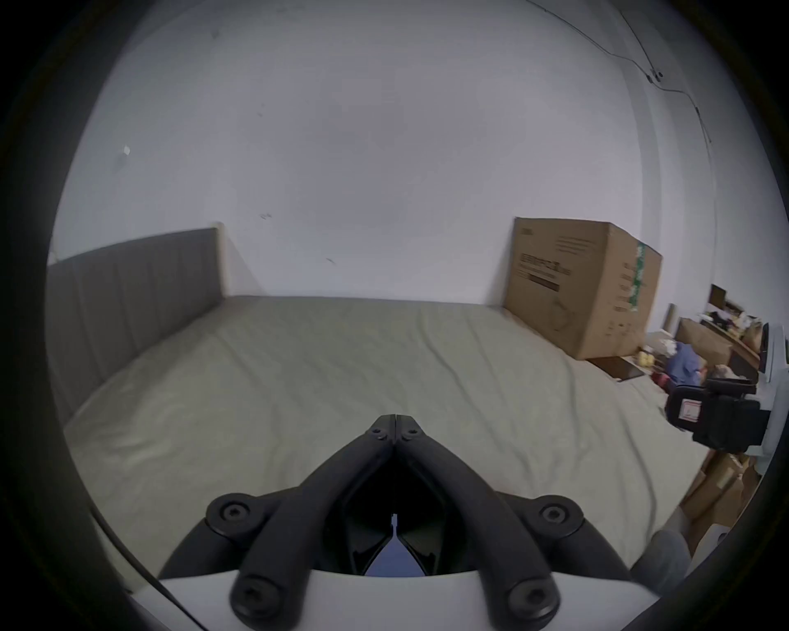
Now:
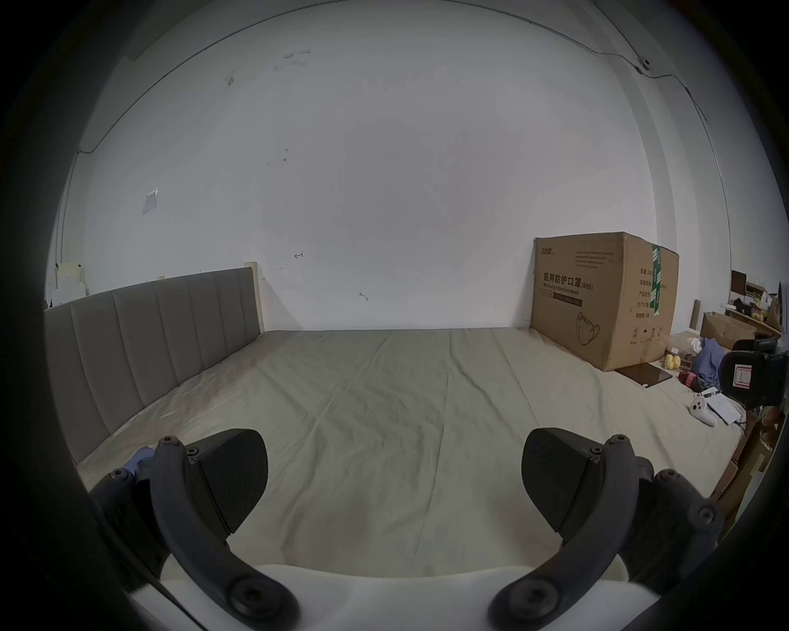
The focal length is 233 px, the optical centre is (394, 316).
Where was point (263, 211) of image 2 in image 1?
[233, 169]
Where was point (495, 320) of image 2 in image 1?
[466, 295]
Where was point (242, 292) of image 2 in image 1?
[205, 255]
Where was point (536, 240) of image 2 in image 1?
[517, 220]
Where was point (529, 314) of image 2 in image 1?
[503, 293]
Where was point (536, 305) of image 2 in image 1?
[509, 285]
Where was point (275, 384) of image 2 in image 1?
[234, 354]
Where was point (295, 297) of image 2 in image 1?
[261, 261]
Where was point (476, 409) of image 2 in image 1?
[443, 388]
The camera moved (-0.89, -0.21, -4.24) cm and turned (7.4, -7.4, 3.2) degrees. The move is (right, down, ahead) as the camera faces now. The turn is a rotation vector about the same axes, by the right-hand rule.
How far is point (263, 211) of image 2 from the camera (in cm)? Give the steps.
Match in image 1: (233, 169)
Lens distortion: too large to triangulate
Estimated depth ≈ 104.4 cm
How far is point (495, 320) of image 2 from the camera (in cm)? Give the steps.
Match in image 1: (466, 295)
Lens distortion: small
Without the rotation = (466, 295) rotated by (-7.4, 7.4, -3.2) degrees = (500, 320)
Disparity in x = 500 - 495 = 5 px, too small to triangulate
Estimated depth ≈ 119.3 cm
